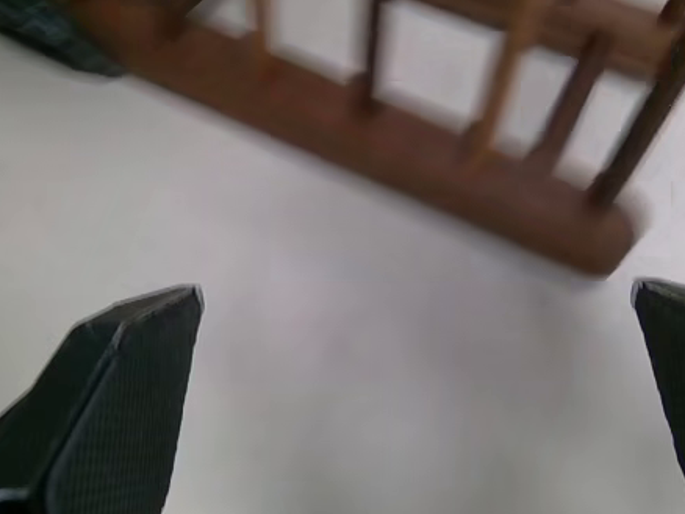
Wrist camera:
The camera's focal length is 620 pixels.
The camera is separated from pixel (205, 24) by twenty-three centimetres.
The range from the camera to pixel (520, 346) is seventeen centimetres.
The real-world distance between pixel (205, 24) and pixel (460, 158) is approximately eleven centimetres.
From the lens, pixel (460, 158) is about nineteen centimetres away.
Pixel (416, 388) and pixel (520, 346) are three centimetres apart.
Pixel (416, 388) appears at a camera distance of seventeen centimetres.
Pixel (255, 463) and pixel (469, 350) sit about seven centimetres from each other.
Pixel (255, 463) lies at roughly fifteen centimetres from the camera.
